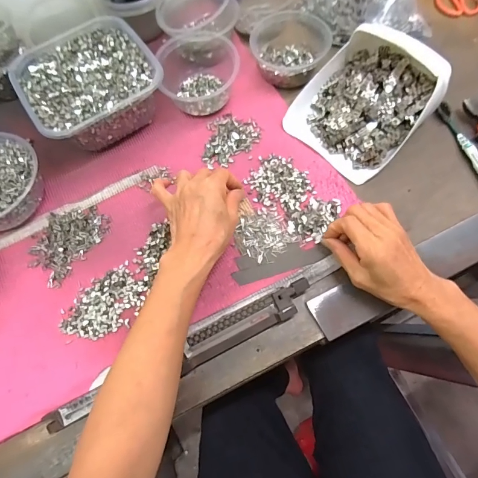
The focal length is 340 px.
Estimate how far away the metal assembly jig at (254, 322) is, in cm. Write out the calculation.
Edge pixels: (185, 354), (308, 288)
Real span ≈ 15.6 cm
Span in pixels = √((308 − 185)² + (354 − 288)²) = 140 px
Distance = focal length × real span ÷ span in pixels = 340 × 15.6 ÷ 140 = 37.9 cm
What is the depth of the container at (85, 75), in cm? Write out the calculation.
Edge pixels: (29, 118), (154, 56)
Real span ≈ 20.0 cm
Span in pixels = √((154 − 29)² + (118 − 56)²) = 140 px
Distance = focal length × real span ÷ span in pixels = 340 × 20.0 ÷ 140 = 48.6 cm
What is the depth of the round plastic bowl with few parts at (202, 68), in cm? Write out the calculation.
Edge pixels: (198, 31), (198, 116)
Real span ≈ 12.2 cm
Span in pixels = 116 − 31 = 85 px
Distance = focal length × real span ÷ span in pixels = 340 × 12.2 ÷ 85 = 48.8 cm
